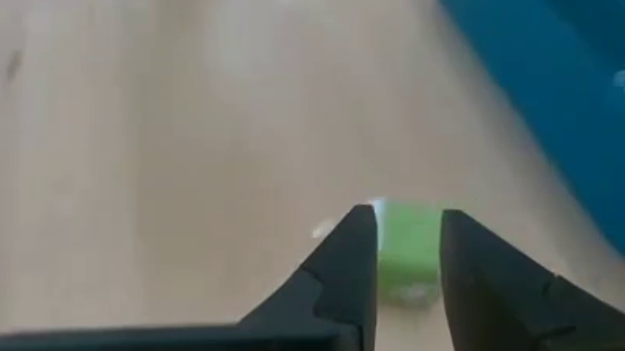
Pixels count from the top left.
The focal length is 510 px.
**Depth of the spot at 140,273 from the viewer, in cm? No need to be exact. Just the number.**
22

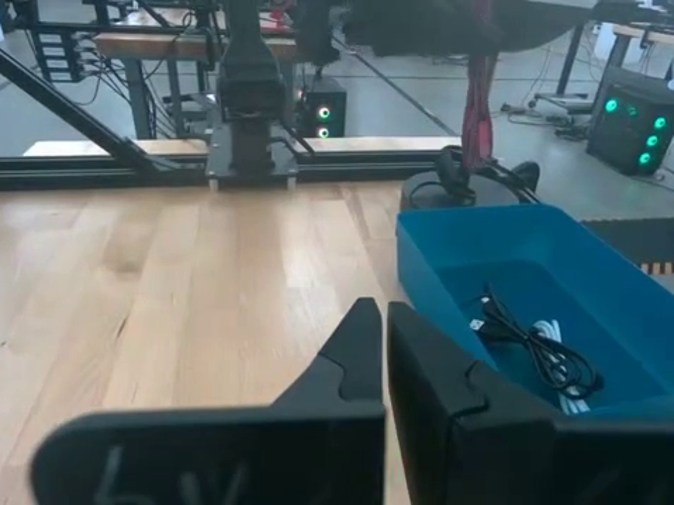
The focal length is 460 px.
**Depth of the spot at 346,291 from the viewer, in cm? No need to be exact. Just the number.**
45

